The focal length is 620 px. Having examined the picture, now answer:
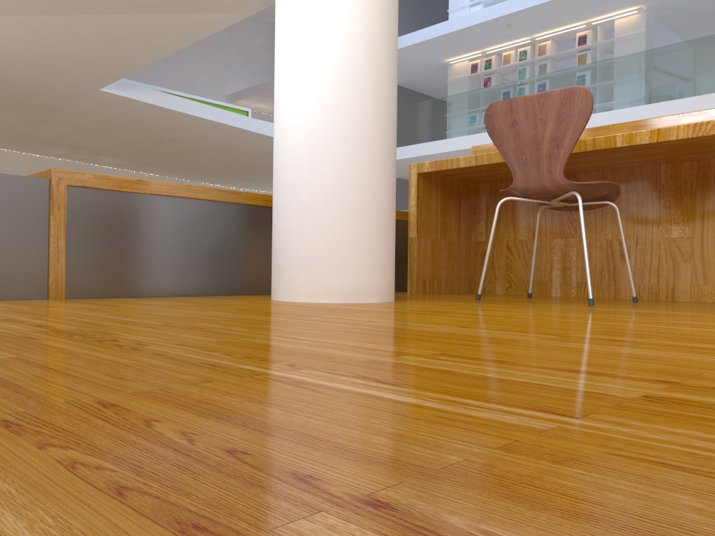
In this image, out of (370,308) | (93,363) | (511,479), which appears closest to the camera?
(511,479)

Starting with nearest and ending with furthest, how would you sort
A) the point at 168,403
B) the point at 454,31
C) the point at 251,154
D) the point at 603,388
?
the point at 168,403, the point at 603,388, the point at 454,31, the point at 251,154

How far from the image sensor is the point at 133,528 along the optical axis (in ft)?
0.78

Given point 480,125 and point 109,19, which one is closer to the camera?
point 109,19

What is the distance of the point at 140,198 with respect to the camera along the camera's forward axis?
2.14 meters

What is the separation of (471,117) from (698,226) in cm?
817

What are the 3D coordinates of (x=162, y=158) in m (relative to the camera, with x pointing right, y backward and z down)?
(-3.89, -12.34, -2.18)

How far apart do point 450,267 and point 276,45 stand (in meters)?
1.40

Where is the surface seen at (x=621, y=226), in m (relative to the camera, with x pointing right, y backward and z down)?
(0.92, -2.17, -0.15)

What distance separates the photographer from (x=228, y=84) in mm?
15207

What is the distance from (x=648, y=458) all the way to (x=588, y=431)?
6cm

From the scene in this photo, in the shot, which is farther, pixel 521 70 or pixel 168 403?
pixel 521 70

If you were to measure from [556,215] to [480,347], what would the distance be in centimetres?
215

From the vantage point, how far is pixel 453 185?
303cm

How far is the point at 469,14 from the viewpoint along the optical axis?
10152 millimetres

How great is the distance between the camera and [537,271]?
289 centimetres

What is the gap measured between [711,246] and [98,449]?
8.34 feet

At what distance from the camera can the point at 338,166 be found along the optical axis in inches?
76.8

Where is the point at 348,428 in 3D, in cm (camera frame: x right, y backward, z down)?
(-1, -39, 10)

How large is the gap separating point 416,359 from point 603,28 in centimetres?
1086

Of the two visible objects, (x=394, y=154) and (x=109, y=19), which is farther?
(x=109, y=19)

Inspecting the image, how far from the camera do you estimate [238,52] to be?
15.4m

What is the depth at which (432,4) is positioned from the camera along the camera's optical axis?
46.7 ft
